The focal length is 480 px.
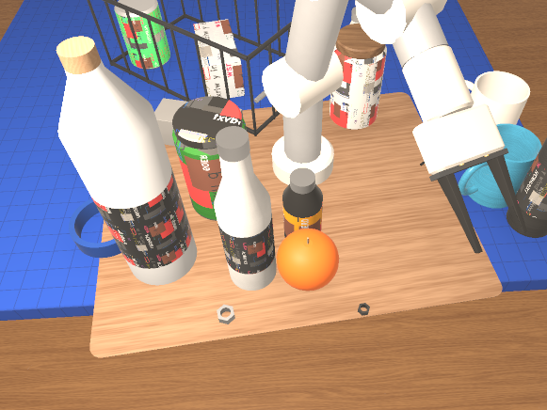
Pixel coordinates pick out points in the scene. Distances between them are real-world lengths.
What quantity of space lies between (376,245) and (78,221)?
40.2cm

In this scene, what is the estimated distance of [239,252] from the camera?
53.2cm

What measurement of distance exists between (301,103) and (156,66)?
1.412 ft

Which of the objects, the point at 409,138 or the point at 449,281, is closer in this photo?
the point at 449,281

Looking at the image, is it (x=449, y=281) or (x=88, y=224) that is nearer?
(x=449, y=281)

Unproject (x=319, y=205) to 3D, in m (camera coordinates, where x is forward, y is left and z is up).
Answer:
(0.577, -0.056, -0.001)

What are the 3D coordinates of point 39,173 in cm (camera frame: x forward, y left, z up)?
(74.5, 35.6, 4.8)

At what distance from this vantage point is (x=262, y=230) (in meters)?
0.512

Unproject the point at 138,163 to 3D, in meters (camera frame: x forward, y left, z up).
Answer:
(0.454, 0.126, 0.039)

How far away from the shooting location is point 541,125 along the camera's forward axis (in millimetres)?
1830

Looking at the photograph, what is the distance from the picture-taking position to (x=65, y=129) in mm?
431

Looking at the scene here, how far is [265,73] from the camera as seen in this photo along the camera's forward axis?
1.933 ft

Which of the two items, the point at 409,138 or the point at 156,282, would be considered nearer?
the point at 156,282

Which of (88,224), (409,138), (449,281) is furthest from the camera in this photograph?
(409,138)

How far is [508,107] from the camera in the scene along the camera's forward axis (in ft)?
2.145

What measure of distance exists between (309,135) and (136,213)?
25.8cm

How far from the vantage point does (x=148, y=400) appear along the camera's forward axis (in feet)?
4.123

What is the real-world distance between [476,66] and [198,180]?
57.9cm

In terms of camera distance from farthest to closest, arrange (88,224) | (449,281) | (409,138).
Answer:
(409,138)
(88,224)
(449,281)

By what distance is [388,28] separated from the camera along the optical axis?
51.5 centimetres

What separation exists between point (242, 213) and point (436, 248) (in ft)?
0.938

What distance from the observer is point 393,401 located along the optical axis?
1219 millimetres

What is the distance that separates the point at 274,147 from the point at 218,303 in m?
0.247
